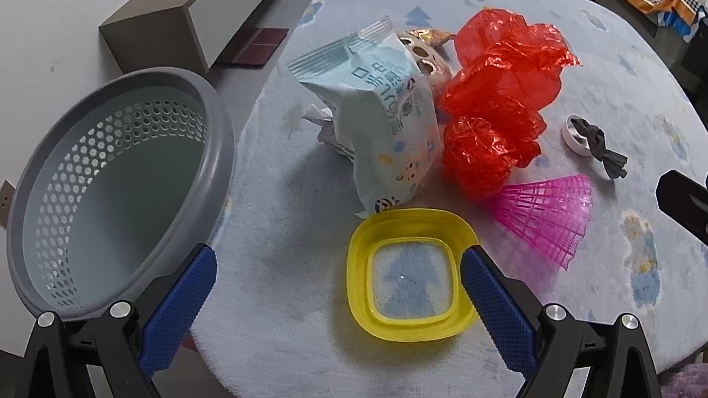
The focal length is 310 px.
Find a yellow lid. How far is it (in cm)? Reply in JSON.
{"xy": [410, 278], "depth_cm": 15.8}
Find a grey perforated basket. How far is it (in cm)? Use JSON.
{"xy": [111, 187], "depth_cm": 31.1}
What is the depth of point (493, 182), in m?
0.154
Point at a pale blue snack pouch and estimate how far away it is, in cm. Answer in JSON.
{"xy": [383, 117], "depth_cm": 13.4}
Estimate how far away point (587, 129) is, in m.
0.191
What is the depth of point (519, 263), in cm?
15.7
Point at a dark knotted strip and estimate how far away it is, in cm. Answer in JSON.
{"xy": [595, 142], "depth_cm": 18.2}
